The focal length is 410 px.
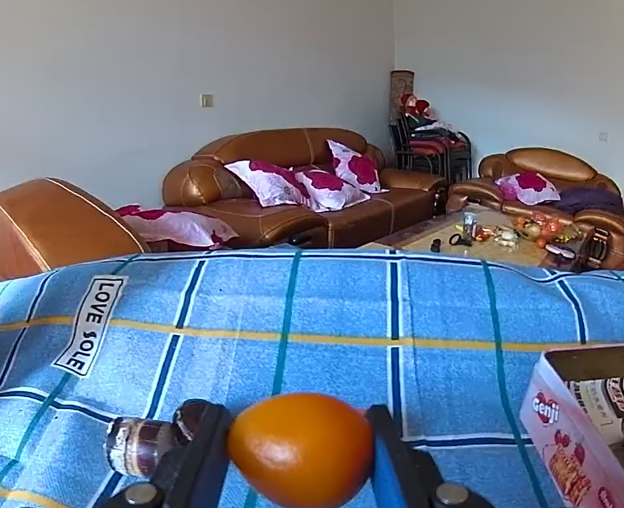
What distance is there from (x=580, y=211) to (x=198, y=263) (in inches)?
126.77

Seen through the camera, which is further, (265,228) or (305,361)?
(265,228)

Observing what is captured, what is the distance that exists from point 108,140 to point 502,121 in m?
3.538

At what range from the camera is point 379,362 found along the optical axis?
268mm

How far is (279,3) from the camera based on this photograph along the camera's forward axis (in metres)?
2.818

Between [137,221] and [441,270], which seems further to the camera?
[137,221]

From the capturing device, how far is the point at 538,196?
289.1 centimetres

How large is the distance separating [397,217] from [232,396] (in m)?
2.580

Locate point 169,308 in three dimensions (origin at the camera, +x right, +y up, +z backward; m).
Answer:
(-0.109, -0.040, -0.297)

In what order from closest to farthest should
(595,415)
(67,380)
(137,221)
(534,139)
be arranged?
(595,415) < (67,380) < (137,221) < (534,139)

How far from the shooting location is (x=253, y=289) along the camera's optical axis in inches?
12.13

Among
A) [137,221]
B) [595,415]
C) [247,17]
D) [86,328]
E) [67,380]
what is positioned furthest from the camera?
[247,17]

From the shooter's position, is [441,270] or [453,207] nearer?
[441,270]

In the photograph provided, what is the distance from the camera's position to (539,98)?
340.7 centimetres

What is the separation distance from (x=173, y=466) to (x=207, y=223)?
4.735ft

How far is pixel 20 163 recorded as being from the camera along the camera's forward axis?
5.482 feet

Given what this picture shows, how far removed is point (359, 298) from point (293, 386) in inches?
3.34

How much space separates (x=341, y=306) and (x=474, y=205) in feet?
9.697

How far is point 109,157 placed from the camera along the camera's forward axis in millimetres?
2082

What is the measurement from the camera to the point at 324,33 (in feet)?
10.689

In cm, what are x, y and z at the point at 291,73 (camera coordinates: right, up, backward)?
(-15.5, 146.1, -305.6)

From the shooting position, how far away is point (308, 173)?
2582 millimetres

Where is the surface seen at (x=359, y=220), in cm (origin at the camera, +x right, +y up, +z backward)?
(27.5, 19.5, -235.2)
